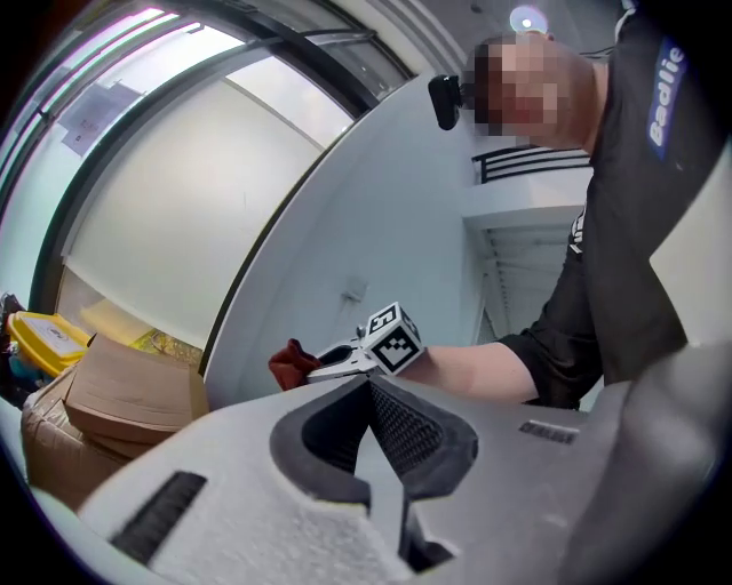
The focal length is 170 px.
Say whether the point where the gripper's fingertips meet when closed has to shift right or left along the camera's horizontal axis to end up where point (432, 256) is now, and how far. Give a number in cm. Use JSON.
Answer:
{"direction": "right", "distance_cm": 42.8}

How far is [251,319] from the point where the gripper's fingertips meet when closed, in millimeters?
460

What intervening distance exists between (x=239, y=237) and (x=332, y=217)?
1.478 ft

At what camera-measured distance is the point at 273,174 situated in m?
0.72

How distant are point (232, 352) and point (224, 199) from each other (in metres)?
0.68

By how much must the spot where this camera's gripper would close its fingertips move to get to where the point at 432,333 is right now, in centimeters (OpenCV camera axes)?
(45.8, 24.5, 104.7)

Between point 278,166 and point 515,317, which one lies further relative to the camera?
point 515,317

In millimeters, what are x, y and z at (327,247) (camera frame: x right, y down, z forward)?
(-138, -154, 590)

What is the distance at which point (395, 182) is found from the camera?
2.647 feet

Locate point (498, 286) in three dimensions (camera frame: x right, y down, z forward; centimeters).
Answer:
(223.1, -8.1, 252.6)

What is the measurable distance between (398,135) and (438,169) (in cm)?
49.4

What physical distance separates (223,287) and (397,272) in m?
0.81

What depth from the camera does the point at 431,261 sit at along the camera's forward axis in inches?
42.56

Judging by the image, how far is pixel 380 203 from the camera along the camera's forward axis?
0.75 metres

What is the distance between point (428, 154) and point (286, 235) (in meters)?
1.23

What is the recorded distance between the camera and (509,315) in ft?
11.04

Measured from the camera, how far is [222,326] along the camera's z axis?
37.9 centimetres

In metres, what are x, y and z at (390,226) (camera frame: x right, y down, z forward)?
(0.114, -0.311, 0.800)

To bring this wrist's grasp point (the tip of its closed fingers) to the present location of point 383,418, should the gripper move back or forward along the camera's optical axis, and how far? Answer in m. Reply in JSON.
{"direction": "back", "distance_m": 0.023}

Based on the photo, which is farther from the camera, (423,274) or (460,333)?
(460,333)

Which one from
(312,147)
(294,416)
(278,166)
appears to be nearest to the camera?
(294,416)

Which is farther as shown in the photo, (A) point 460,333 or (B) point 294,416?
(A) point 460,333

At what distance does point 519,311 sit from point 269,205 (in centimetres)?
446.8

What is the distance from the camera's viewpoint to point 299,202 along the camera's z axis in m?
0.50

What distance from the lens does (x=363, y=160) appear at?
665 millimetres

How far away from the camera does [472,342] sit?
1.96 meters

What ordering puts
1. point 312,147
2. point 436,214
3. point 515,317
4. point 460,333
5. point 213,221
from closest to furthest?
point 213,221 → point 312,147 → point 436,214 → point 460,333 → point 515,317
